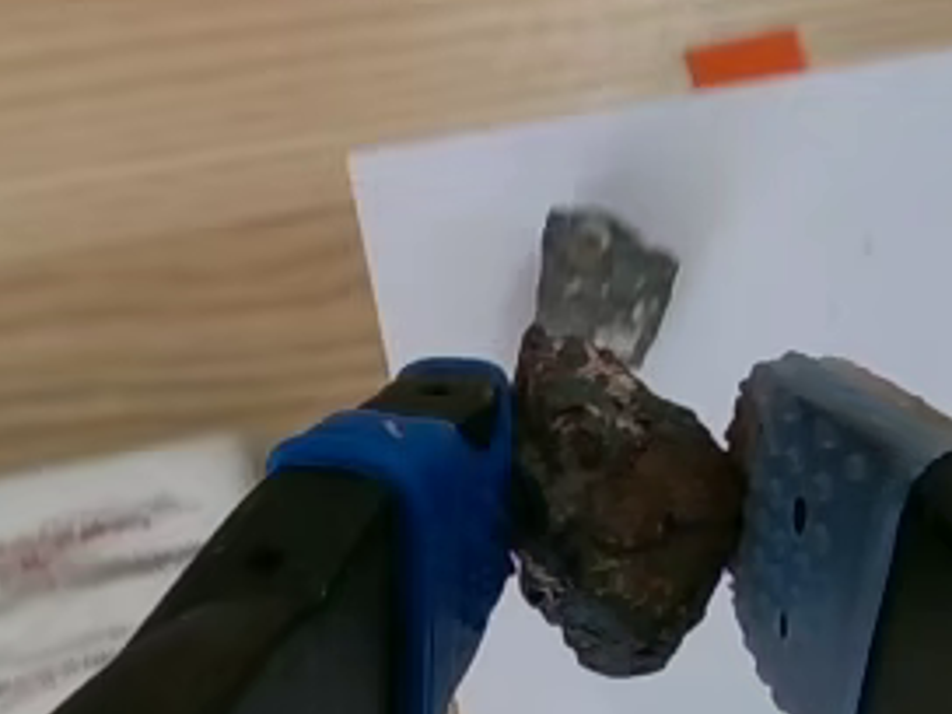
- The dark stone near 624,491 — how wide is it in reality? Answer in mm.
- 22 millimeters
